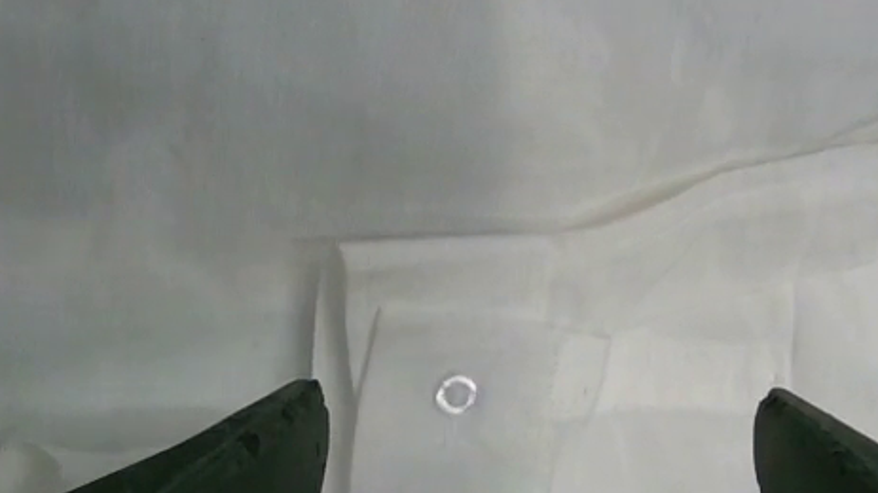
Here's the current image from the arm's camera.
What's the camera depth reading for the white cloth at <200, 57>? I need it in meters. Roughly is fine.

0.19

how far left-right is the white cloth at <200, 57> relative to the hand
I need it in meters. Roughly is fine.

left by 0.08

